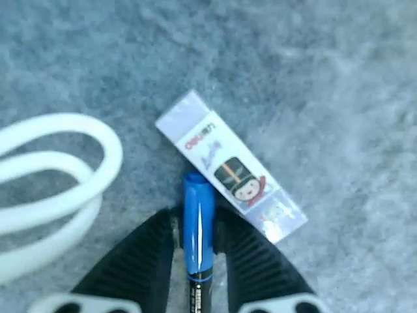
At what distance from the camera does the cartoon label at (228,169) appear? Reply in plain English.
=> The depth of the cartoon label at (228,169) is 10.3 centimetres.
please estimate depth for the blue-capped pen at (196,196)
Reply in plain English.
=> The distance from the camera to the blue-capped pen at (196,196) is 11.0 centimetres.
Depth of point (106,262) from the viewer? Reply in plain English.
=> The distance from the camera to point (106,262) is 9.1 centimetres.
